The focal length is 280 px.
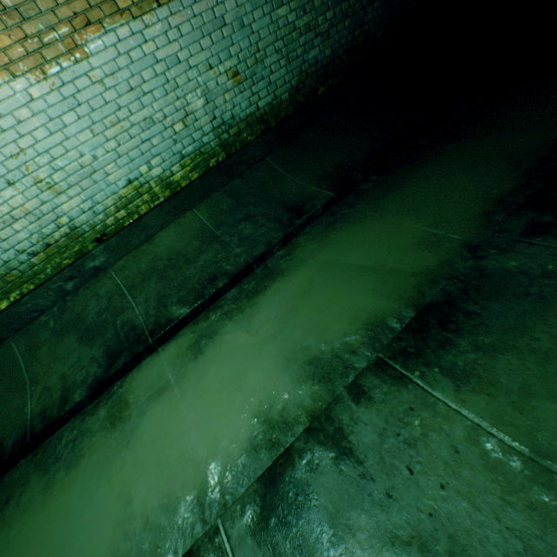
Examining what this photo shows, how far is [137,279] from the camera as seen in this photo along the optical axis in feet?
10.8

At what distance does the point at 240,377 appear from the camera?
2.15 metres

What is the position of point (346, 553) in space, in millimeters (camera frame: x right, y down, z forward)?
(283, 1141, 1153)

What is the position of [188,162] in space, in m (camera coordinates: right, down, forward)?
(-1.16, -1.50, 3.60)

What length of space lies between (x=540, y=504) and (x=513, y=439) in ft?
0.75

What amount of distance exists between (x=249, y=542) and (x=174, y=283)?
2.42 m

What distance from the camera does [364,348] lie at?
6.32 feet

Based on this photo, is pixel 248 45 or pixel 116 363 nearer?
pixel 116 363

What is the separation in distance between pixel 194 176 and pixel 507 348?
144 inches

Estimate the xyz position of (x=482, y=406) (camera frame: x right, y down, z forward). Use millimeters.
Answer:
(960, 600, 1310)

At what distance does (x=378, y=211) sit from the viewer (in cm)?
290

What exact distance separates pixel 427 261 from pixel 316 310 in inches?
38.1

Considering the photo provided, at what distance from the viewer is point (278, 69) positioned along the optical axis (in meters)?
3.76

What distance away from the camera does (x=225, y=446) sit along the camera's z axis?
6.00ft

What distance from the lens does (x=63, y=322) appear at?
3.15 metres

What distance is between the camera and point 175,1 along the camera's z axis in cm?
290

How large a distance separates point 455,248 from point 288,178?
2.28m

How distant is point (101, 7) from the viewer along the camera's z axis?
2621 mm

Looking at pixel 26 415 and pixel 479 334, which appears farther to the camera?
pixel 26 415

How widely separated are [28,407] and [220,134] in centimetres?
368

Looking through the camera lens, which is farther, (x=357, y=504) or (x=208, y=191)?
(x=208, y=191)

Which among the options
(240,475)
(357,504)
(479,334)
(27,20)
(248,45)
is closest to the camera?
(357,504)

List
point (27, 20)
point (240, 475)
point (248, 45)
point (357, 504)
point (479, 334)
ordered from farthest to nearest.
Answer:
point (248, 45) > point (27, 20) > point (240, 475) > point (479, 334) > point (357, 504)
